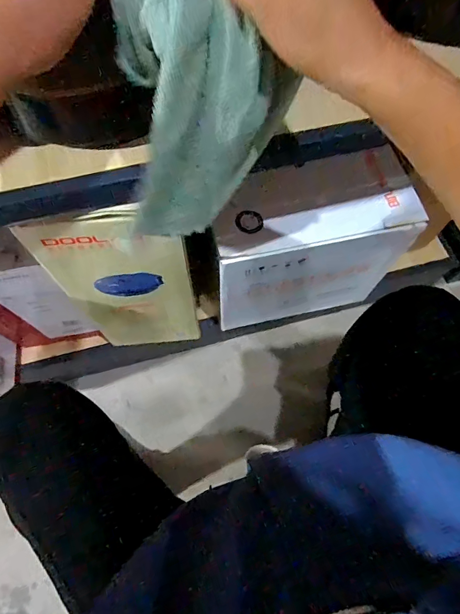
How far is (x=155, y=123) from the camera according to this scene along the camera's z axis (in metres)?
0.248

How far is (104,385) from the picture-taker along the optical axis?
88.1cm

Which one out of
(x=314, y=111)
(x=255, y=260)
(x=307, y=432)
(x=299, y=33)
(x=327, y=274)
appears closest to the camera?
(x=299, y=33)

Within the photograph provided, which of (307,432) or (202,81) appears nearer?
(202,81)

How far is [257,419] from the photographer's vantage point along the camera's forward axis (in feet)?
2.964

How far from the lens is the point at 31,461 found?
1.463ft

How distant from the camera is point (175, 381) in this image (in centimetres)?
94.9

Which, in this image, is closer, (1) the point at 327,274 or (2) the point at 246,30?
(2) the point at 246,30

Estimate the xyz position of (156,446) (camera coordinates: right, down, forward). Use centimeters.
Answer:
(-17.7, 33.7, 90.3)

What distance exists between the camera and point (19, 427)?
1.474 ft

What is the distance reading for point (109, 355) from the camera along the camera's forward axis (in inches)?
34.96

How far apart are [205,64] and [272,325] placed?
2.093 feet

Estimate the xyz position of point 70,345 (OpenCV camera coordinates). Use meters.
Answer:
(-0.350, 0.085, 0.820)

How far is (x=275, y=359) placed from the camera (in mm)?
941

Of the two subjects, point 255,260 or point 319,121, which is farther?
point 255,260

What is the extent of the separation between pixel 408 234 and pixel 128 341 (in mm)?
553

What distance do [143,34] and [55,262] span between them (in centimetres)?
32.5

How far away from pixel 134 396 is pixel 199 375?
16.8 cm

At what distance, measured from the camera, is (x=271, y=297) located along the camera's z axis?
0.699 m

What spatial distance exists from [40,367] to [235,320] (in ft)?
1.398

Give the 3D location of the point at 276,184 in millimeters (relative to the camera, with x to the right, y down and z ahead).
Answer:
(71, -186, 566)

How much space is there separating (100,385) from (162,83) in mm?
764

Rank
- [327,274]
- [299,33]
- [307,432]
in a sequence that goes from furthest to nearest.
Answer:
[307,432] > [327,274] > [299,33]
